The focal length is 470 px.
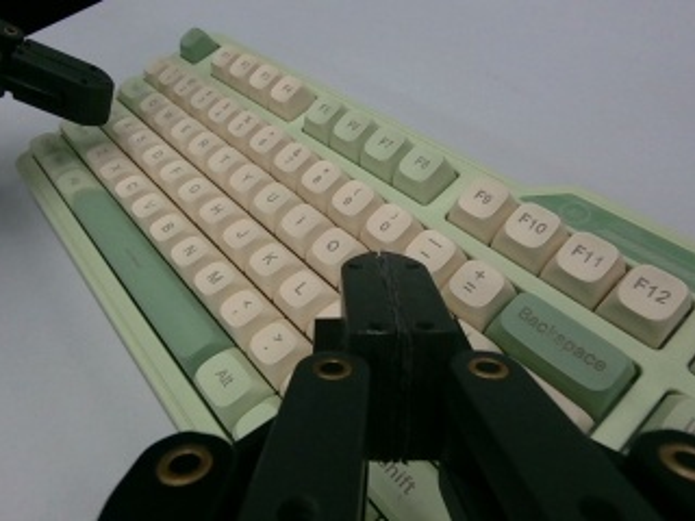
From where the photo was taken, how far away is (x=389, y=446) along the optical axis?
0.075 meters

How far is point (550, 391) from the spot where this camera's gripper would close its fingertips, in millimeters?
56

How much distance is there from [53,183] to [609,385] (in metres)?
0.251

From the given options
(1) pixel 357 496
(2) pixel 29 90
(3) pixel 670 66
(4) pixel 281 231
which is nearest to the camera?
(1) pixel 357 496

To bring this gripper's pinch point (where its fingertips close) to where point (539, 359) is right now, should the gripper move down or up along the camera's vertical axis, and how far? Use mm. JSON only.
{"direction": "down", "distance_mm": 20}

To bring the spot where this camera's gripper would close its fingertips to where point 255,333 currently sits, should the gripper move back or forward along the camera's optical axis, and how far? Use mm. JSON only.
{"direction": "forward", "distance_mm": 42}

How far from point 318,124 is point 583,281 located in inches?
4.84

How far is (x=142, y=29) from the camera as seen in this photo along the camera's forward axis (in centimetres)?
39.0

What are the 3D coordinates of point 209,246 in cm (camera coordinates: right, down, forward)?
(-5.4, -0.5, 18.2)

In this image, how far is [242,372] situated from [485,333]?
7.5 cm

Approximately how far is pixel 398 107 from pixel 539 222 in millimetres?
138

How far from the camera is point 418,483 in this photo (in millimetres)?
118

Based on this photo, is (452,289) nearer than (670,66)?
Yes

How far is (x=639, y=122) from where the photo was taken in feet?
0.731

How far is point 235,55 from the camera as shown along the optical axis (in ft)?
0.822

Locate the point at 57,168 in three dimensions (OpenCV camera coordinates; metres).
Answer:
(-0.145, -0.046, 0.232)

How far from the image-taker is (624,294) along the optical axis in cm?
13.1

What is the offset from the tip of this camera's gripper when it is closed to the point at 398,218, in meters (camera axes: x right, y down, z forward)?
(0.011, -0.021, 0.052)

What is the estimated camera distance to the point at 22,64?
0.196 metres

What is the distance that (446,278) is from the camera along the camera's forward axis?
151 millimetres

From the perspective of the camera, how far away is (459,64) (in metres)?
0.278

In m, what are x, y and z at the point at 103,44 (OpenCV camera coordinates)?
(-0.202, -0.179, 0.384)

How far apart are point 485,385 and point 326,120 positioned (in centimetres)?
16.1

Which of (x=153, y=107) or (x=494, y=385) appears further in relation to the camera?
(x=153, y=107)

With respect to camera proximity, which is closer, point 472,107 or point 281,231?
point 281,231

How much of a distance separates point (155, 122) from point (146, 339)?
0.127 metres

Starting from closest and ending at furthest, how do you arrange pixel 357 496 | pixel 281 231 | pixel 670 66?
pixel 357 496
pixel 281 231
pixel 670 66
